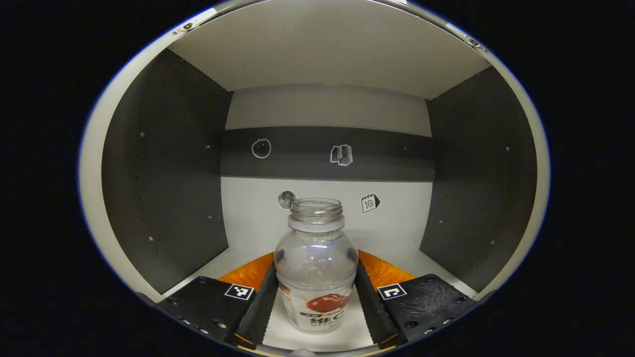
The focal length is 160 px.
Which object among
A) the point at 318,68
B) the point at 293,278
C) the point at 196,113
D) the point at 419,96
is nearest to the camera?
the point at 293,278

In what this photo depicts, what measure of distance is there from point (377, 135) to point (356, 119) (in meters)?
0.055

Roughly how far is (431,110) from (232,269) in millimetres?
586

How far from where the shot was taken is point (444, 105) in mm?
225

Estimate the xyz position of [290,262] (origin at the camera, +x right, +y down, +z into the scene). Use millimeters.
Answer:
(-20, 61, 93)

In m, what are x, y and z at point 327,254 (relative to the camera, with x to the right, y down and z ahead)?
(0.004, 0.054, 0.094)

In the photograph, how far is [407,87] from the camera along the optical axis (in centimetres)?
24.5

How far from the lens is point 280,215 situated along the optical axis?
1.001 ft

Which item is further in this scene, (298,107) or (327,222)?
(298,107)

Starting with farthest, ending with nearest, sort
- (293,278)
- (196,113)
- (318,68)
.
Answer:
(318,68) → (196,113) → (293,278)

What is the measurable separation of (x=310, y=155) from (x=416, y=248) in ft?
1.208

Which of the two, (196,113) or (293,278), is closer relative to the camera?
(293,278)

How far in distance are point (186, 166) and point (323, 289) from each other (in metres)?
0.265

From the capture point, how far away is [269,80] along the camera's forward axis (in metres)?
0.252

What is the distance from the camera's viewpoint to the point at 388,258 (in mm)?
316

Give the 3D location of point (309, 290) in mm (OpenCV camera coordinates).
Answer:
(-7, 83, 84)

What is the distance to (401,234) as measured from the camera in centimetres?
31.8

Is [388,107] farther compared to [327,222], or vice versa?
[388,107]

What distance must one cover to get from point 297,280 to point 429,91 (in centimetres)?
41.8

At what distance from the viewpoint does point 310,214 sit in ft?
0.335

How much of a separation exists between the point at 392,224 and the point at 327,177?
18.4 cm

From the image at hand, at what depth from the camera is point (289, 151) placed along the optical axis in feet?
0.958

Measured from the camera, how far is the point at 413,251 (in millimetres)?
324
